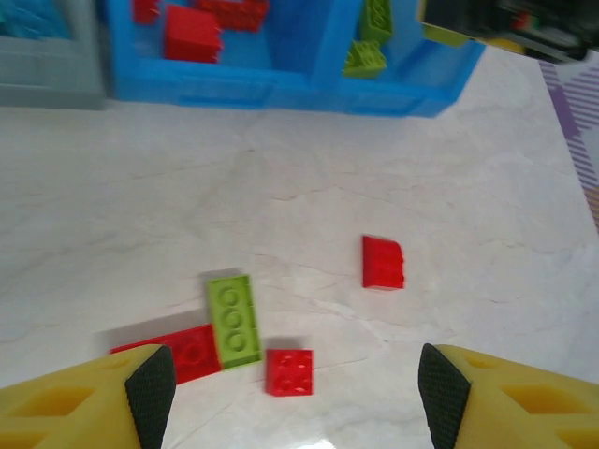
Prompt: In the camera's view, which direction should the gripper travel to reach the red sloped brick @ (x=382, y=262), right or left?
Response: right

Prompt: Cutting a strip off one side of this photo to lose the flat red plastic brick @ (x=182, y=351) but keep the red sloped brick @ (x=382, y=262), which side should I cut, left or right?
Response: left

